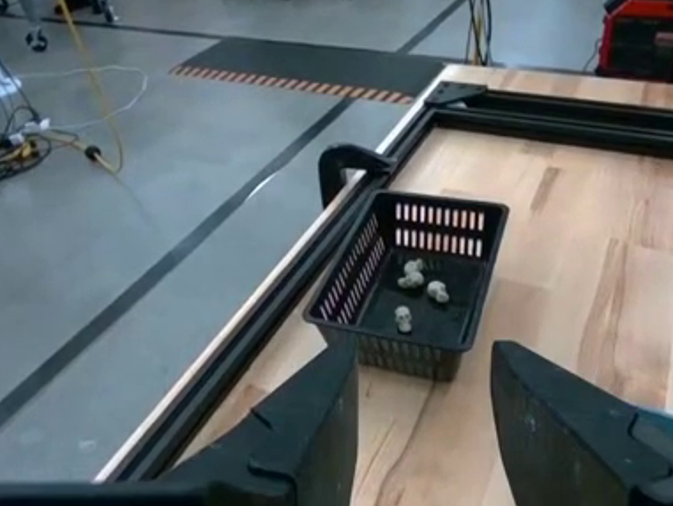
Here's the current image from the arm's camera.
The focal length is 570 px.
Fingertips to the black bin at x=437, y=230, what's the distance, in cm?
Answer: 36.8cm
